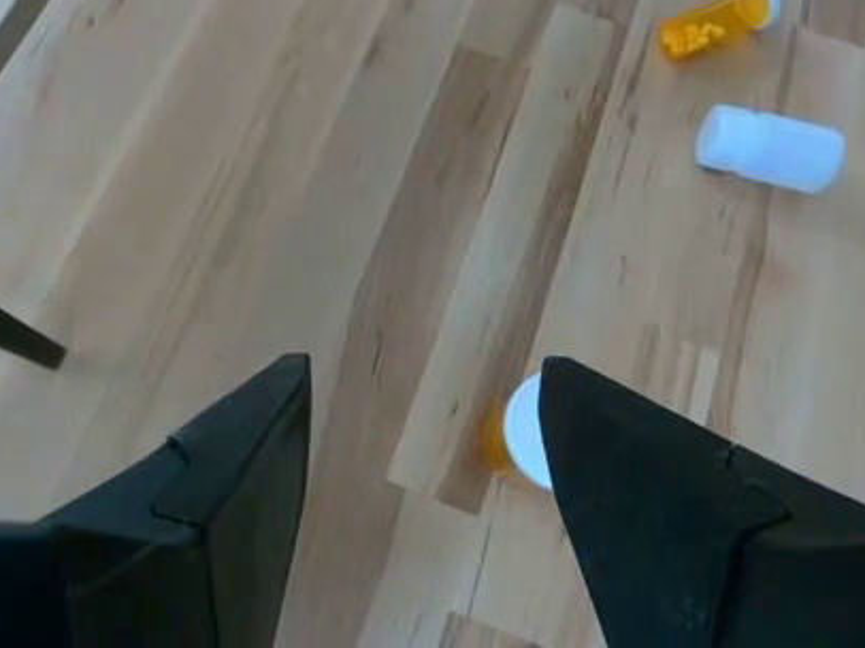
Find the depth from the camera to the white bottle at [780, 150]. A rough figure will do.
341 millimetres
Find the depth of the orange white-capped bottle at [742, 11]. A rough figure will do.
381 millimetres
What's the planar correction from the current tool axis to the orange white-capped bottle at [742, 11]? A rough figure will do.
Right 193 millimetres and up 61 millimetres
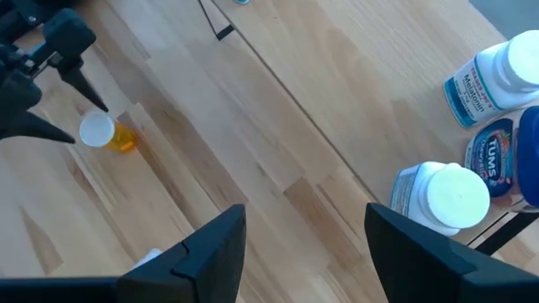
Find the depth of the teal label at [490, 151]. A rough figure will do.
227 millimetres
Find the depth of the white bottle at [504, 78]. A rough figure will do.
203 millimetres
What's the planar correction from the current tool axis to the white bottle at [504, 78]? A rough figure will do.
Right 145 millimetres and up 41 millimetres
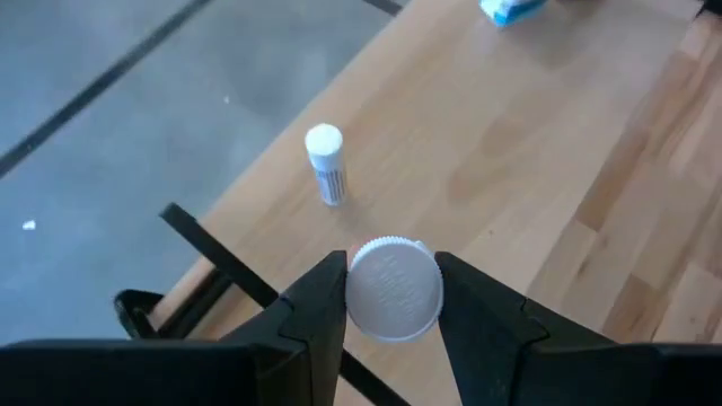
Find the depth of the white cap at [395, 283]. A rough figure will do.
92 millimetres
